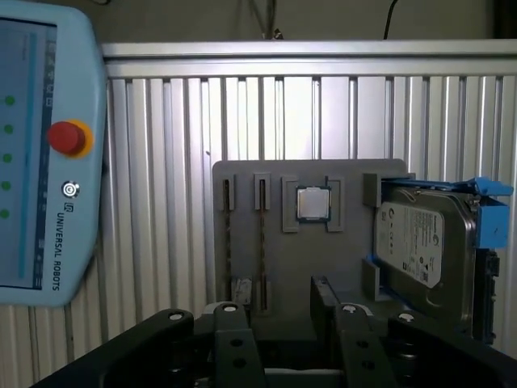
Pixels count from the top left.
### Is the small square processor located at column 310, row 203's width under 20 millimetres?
no

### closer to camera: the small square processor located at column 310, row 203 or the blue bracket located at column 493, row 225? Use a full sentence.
Of the small square processor located at column 310, row 203 and the blue bracket located at column 493, row 225, nearest the camera position is the blue bracket.

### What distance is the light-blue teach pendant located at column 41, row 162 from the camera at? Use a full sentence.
The camera depth at the light-blue teach pendant located at column 41, row 162 is 312 millimetres.

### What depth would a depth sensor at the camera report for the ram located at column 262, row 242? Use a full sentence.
Seen from the camera, the ram located at column 262, row 242 lies at a depth of 339 millimetres.

